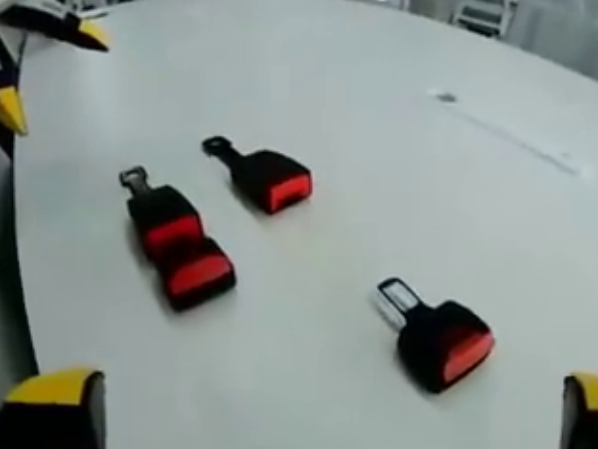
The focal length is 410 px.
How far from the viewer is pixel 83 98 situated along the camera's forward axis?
1.917ft

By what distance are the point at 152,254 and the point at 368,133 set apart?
0.31 metres

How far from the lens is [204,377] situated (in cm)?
23.6

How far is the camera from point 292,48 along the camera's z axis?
0.78 m

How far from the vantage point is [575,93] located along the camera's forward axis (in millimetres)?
693

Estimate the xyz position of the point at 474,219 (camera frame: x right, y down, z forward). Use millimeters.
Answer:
(166, -3, 359)

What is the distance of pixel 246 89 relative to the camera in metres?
0.59

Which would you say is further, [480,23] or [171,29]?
[480,23]

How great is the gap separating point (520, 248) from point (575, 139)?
0.34m

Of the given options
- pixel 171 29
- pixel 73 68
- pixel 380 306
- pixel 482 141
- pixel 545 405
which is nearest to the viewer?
pixel 545 405

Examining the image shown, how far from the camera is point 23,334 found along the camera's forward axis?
0.910ft

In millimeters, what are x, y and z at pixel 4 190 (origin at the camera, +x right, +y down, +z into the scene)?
(-362, -35, 401)

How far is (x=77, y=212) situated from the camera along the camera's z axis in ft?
1.17

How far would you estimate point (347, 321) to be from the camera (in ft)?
0.89

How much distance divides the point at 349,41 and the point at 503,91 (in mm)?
370

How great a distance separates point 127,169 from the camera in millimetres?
415

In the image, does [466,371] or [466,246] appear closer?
[466,371]

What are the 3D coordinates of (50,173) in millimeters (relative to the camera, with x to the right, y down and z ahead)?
(-293, -55, 410)

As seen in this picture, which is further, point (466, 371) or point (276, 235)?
point (276, 235)

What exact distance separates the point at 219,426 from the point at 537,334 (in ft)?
0.75

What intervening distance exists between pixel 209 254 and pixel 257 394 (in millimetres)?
103

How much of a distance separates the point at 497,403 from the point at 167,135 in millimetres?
449

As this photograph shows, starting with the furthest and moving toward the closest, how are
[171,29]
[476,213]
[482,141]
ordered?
[171,29], [482,141], [476,213]
